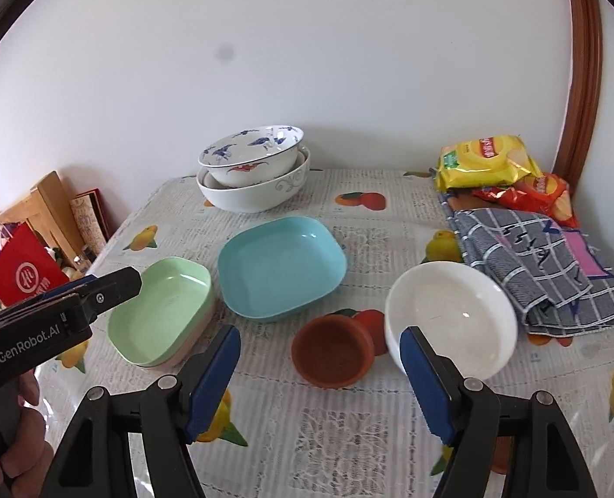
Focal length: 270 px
(1) Locate a white bowl with one point.
Solution: 452,314
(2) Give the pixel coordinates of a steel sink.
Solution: Steel sink not visible.
(3) distance from the point at 318,177 to the point at 449,394? (Unit: centimetres) No need to be exact.
Solution: 48
(4) Which is closer: the checked cloth, the point at 236,406?
Solution: point at 236,406
(5) Tell me how far it is between the brown bowl at 333,358 and the point at 320,228. (Unit: centimetres) No need to be exact.
Solution: 17
